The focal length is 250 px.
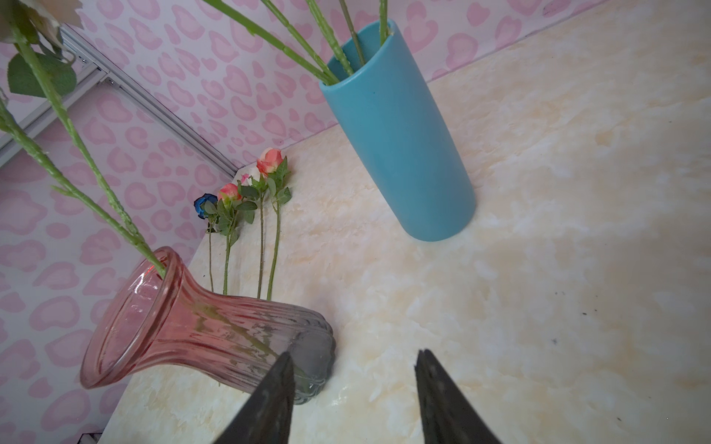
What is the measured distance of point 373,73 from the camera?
0.570ft

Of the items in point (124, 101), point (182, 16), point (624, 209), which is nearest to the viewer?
point (624, 209)

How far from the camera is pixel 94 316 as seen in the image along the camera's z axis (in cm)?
59.3

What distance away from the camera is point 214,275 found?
0.59 meters

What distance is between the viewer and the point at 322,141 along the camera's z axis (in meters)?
0.62

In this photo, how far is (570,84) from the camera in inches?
12.78

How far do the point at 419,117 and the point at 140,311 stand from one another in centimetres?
28.9

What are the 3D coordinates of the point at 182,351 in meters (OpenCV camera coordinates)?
(-0.133, 0.094, 0.193)

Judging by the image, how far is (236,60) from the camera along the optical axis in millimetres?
583

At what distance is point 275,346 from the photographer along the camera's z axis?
0.26 metres

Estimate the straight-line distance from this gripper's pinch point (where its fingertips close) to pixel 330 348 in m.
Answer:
0.24

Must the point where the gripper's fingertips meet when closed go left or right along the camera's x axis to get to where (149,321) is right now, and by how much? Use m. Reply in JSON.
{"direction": "left", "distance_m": 0.133}

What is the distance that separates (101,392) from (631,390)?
93.5cm

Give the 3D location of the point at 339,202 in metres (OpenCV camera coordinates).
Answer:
(-0.025, -0.035, 0.464)

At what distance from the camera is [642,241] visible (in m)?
0.21

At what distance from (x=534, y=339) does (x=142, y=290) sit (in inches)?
13.99

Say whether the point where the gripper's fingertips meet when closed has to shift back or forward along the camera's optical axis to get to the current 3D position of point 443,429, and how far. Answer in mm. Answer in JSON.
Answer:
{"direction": "back", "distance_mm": 27}

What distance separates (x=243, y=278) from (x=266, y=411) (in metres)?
0.50

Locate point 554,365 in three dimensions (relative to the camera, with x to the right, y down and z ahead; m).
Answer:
(0.167, 0.110, 0.205)

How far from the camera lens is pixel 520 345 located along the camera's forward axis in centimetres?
22.4

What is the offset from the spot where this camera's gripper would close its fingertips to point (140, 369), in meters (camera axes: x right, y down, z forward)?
(-0.148, 0.046, 0.080)

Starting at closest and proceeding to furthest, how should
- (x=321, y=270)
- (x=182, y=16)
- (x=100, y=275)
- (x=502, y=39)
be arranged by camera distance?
(x=321, y=270), (x=502, y=39), (x=182, y=16), (x=100, y=275)

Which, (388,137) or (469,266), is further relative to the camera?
(469,266)

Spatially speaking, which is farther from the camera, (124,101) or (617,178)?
(124,101)

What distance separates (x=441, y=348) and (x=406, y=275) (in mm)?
89

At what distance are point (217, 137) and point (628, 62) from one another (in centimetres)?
92.2
